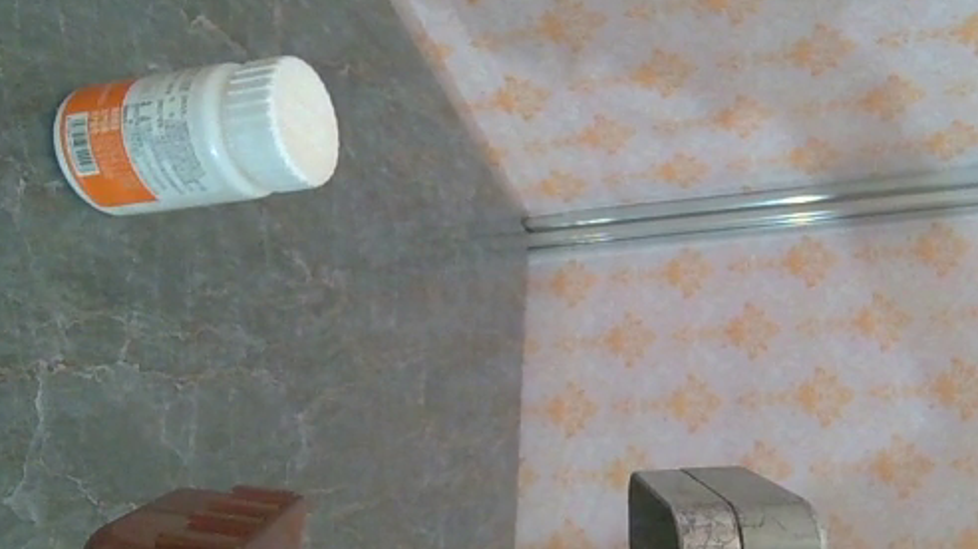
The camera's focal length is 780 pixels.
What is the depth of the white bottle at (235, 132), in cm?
24.9
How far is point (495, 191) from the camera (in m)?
0.711
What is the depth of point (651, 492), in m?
0.132
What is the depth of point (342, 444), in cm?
42.2
